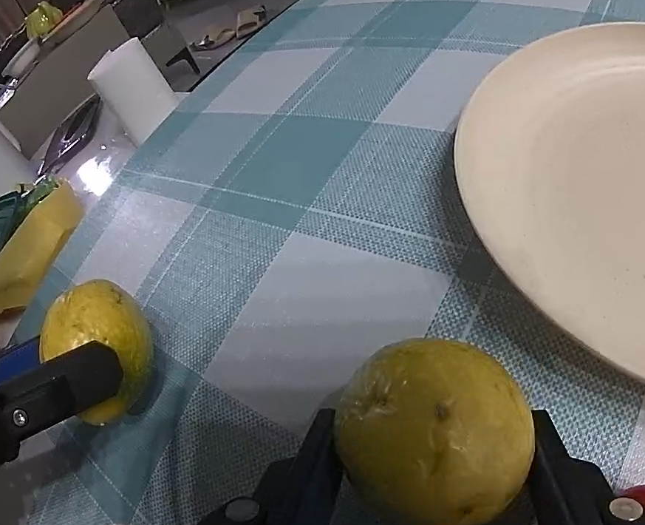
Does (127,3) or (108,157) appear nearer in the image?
(108,157)

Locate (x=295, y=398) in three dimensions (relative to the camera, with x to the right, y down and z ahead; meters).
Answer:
(-0.010, 0.046, 0.153)

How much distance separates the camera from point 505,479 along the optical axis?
78 millimetres

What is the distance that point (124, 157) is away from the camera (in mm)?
558

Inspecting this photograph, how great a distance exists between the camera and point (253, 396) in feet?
0.527

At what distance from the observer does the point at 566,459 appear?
80mm

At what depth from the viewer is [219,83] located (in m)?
0.335

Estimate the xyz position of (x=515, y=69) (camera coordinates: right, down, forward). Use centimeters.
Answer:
(8.0, -8.8, 17.5)

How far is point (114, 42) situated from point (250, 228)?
3.406 ft

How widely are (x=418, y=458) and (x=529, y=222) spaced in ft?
0.330

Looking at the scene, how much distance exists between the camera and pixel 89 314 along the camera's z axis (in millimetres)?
147

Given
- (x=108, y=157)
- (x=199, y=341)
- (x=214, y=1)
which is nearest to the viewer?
(x=199, y=341)

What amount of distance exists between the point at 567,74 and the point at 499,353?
140 millimetres

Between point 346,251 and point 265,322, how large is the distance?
42 mm

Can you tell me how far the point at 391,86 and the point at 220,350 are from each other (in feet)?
0.540

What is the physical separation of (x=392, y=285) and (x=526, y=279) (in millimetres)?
53

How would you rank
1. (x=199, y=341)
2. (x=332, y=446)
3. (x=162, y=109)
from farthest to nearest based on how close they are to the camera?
1. (x=162, y=109)
2. (x=199, y=341)
3. (x=332, y=446)

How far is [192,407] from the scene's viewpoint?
17.0 cm

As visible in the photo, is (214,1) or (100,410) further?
(214,1)

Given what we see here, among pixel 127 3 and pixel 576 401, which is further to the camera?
pixel 127 3

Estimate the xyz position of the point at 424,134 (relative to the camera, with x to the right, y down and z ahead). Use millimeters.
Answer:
(46, -61, 205)

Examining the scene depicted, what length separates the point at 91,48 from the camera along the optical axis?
35.83 inches

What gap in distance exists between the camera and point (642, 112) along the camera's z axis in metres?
0.158
